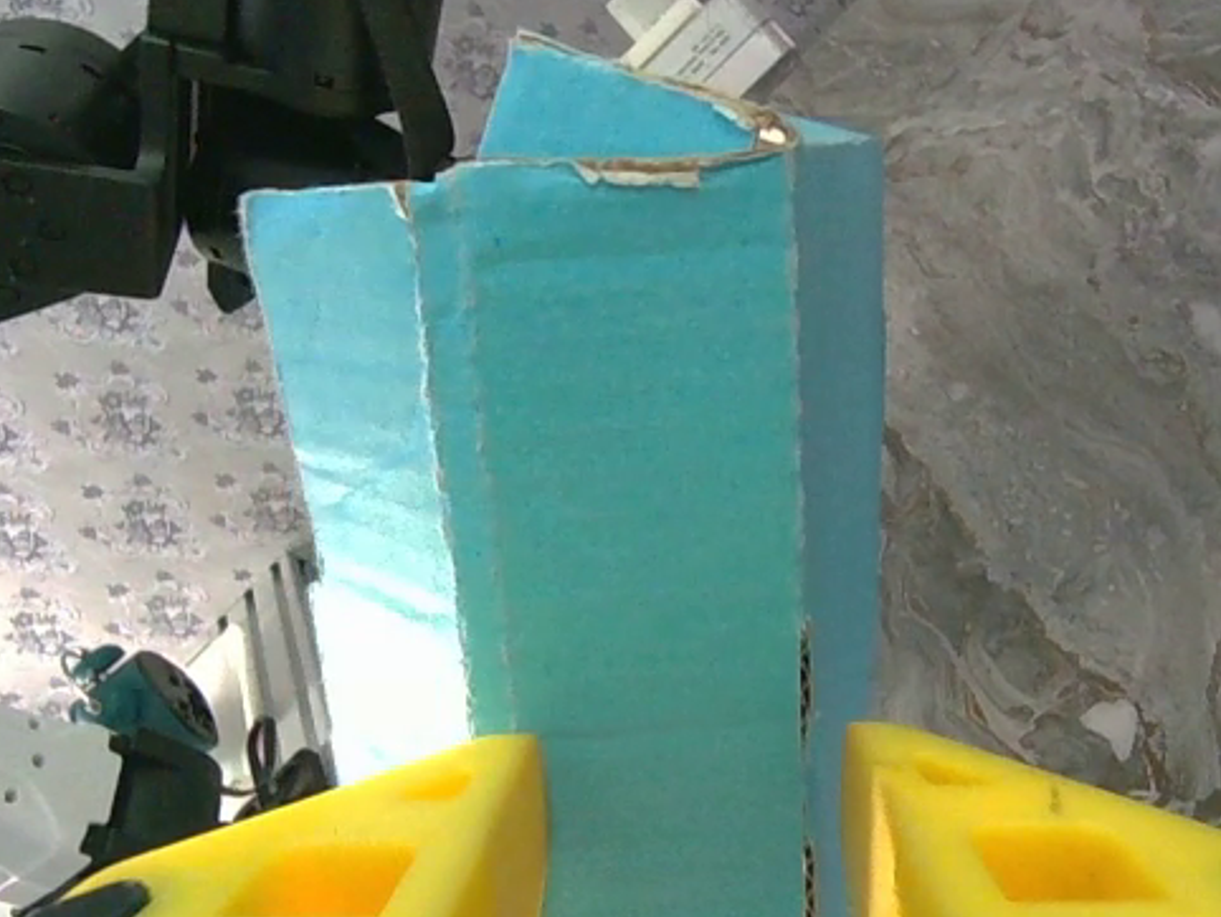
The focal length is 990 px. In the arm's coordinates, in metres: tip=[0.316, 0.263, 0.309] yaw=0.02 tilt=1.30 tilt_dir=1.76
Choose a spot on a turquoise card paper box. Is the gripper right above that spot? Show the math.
Turquoise card paper box: pixel (581, 363)
Spot straight below the gripper: (693, 775)
Offset right in the picture ≈ 0.011 m (as if seen from straight overhead; perspective puts the point's pixel left of the landing spot)
Offset up in the picture ≈ 0.020 m
Picture right, in the arm's axes = (cos(yaw), sin(yaw)) = (cos(0.02), sin(0.02)) = (1.000, 0.020)
Picture up, in the arm's axes = (-sin(yaw), cos(yaw)) = (-0.020, 1.000)
Move = offset right × picture right + offset up × picture up = 0.011 × (1.000, 0.020) + 0.020 × (-0.020, 1.000) = (0.011, 0.020) m
Goal = tip + move = (0.316, 0.263) + (0.011, 0.020) = (0.327, 0.283) m
Distance to move = √(0.011² + 0.020²) = 0.023 m
Lined up (within 0.02 m)? 0.023 ≥ 0.02, so no
